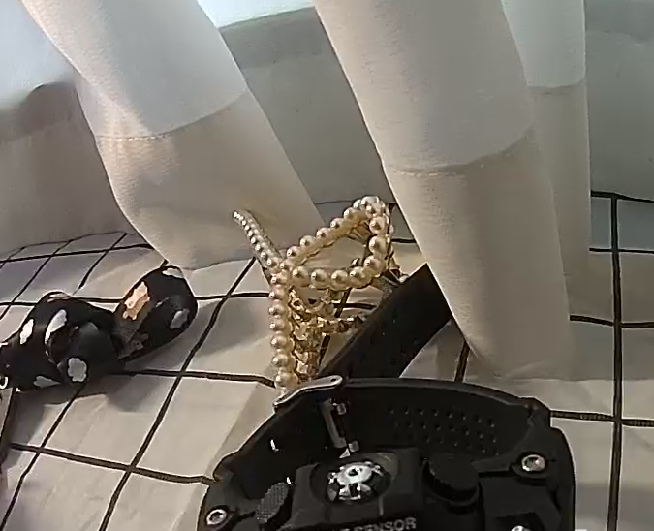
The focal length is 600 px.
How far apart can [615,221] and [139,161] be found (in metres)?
0.183

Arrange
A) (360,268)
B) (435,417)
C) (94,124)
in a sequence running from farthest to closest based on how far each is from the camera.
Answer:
(94,124) > (360,268) > (435,417)

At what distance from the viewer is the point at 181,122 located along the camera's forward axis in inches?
7.91

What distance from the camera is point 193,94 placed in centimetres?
19.5

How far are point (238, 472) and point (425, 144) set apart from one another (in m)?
0.080

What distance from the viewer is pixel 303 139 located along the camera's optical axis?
0.842 feet

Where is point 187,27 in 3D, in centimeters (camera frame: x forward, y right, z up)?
(18.4, -4.7, 8.0)

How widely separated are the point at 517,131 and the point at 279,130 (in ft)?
0.481

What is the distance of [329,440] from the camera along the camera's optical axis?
4.93 inches

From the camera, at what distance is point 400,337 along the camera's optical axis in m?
0.166

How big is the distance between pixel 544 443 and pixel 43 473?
6.64 inches

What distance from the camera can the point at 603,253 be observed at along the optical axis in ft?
0.657

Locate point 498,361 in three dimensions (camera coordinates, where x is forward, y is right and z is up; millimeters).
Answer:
(162, 48, -26)

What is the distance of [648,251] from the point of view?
0.196m

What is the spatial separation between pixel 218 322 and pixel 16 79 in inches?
7.40

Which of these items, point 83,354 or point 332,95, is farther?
point 332,95

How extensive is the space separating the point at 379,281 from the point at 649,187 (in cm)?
12.5

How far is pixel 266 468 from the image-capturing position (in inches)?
4.66

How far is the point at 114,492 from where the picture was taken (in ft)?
0.555

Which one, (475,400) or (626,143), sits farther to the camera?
(626,143)

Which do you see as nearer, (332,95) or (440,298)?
(440,298)

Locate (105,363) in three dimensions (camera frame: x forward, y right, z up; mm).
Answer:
(201, -79, -32)

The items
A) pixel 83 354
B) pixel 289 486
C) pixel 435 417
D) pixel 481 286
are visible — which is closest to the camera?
pixel 289 486
